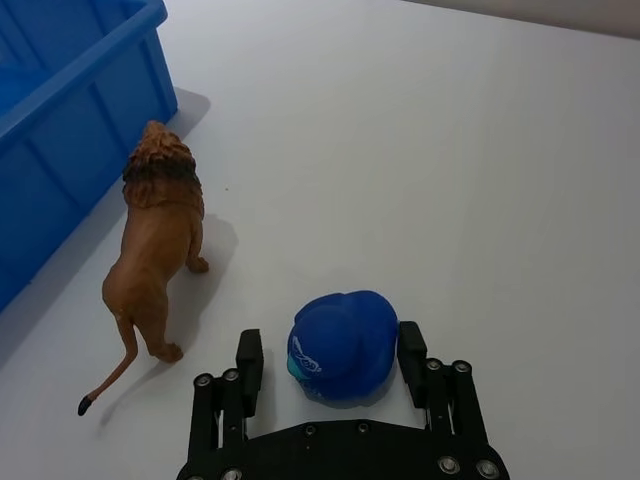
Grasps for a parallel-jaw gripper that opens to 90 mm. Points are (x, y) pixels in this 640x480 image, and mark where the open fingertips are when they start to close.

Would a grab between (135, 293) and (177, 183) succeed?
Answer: No

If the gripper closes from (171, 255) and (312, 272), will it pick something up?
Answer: No

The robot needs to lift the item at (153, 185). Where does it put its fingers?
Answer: [[99, 217], [221, 249]]

